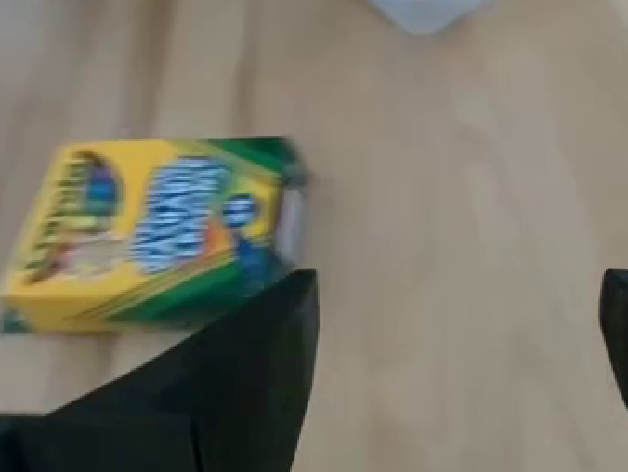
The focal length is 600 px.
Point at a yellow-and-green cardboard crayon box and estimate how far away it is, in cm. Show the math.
Position in the image: (160, 233)
Endpoints: (22, 237), (299, 232)
Apparent size = sqrt((299 - 22)^2 + (237 - 232)^2) = 277 px
True size: about 10.4 cm
Distance from the camera = focal length * true size / apparent size = 600 * 10.4 / 277 = 22.5 cm
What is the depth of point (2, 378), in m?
0.224
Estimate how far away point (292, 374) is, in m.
0.088
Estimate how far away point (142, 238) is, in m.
0.221
